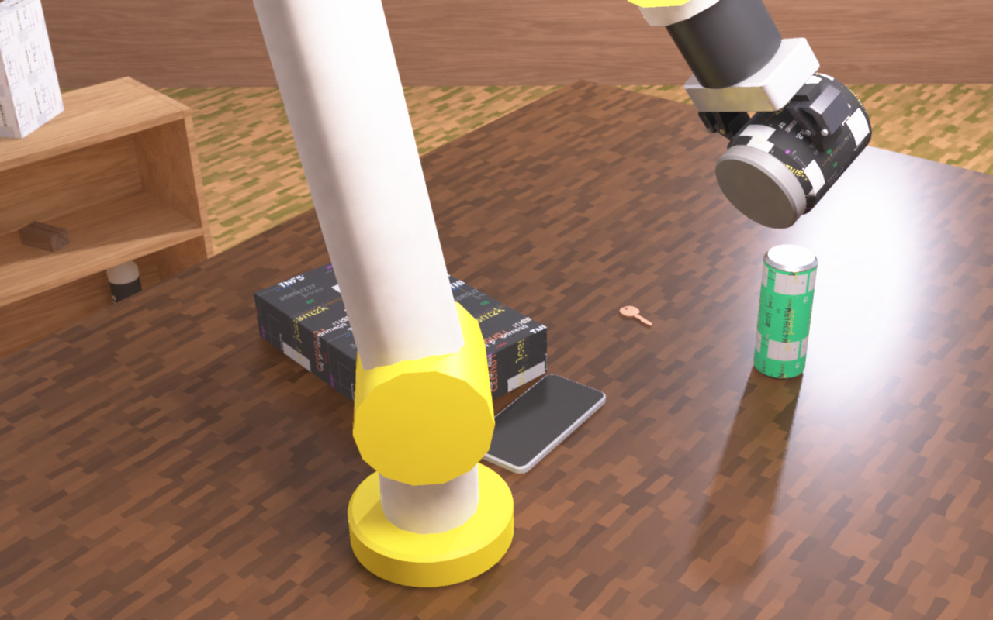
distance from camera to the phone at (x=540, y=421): 3.8 ft
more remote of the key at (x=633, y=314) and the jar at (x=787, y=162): the key
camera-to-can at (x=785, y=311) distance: 3.9 ft
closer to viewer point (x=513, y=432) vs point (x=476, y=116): point (x=513, y=432)
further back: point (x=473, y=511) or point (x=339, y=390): point (x=339, y=390)
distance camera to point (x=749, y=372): 4.1 ft
